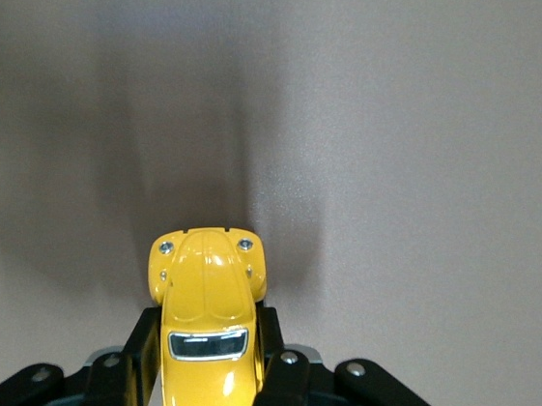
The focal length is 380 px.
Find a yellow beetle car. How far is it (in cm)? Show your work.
Position in the image: (208, 279)
Opposite edges: (161, 323), (256, 323)
Size in pixels = 256 - 161 = 95 px
Real size ≈ 3.3 cm
Depth = focal length * real size / size in pixels = 380 * 3.3 / 95 = 13.2 cm
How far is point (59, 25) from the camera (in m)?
0.149
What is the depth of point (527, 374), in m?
0.181
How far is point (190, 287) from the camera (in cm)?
13.4
